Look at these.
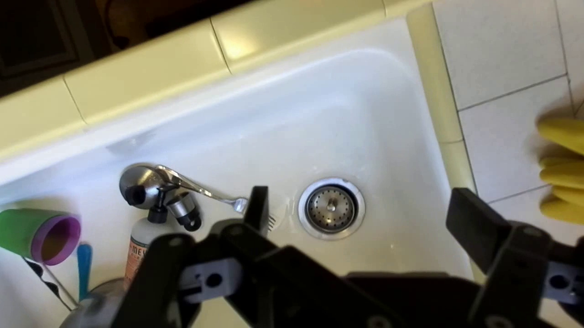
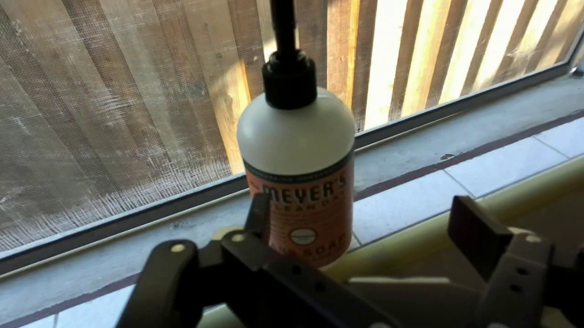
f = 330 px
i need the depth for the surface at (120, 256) 0.319 m
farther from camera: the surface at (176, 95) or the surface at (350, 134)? the surface at (176, 95)
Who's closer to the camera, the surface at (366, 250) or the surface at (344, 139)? the surface at (344, 139)
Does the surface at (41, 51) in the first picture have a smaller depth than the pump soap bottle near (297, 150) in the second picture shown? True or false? false
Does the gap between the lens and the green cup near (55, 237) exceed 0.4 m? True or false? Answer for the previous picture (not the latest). true
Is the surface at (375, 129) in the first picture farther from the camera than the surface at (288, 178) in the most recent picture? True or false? true
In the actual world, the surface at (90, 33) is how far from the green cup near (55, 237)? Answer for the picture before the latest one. 1.060 m
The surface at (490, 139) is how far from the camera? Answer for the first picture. 0.332 m
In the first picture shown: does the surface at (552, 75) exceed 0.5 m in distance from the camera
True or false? false
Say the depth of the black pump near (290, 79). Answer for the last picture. 0.160 m
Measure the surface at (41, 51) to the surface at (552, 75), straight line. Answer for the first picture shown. 1.643 m
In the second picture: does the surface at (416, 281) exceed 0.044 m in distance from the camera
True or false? true
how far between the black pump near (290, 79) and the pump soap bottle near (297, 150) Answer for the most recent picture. 0.035 m
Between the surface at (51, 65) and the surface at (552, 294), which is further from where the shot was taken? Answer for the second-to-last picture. the surface at (51, 65)
